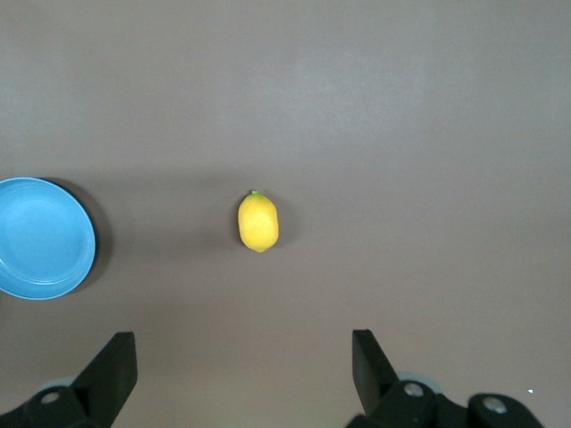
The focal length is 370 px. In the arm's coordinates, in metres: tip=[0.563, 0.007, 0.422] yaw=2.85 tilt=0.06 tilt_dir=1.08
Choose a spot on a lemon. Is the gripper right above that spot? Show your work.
Lemon: at (257, 214)
Where the gripper would land: (262, 196)
Gap right in the picture ≈ -0.006 m
Gap up in the picture ≈ -0.023 m
Picture right, in the arm's axes = (cos(yaw), sin(yaw)) = (cos(2.85), sin(2.85)) = (-0.958, 0.287)
Picture up, in the arm's axes = (-sin(yaw), cos(yaw)) = (-0.287, -0.958)
Move = gap right × picture right + gap up × picture up = -0.006 × (-0.958, 0.287) + (-0.023) × (-0.287, -0.958) = (0.012, 0.020) m
Target = tip + move = (0.563, 0.007) + (0.012, 0.020) = (0.575, 0.027) m
Length of the move = √(0.012² + 0.020²) = 0.023 m
Lined up (within 0.02 m)? 0.023 ≥ 0.02, so no
